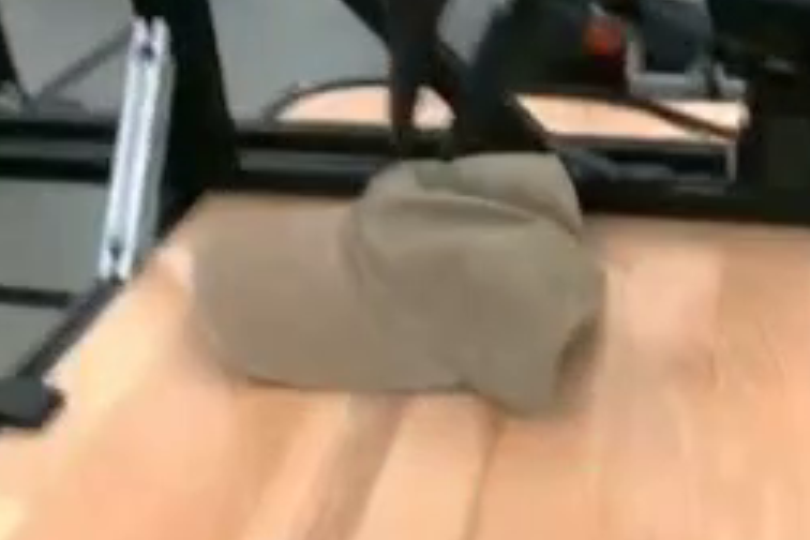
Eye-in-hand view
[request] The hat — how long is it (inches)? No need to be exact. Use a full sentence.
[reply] Tip to tip, the hat measures about 8 in.
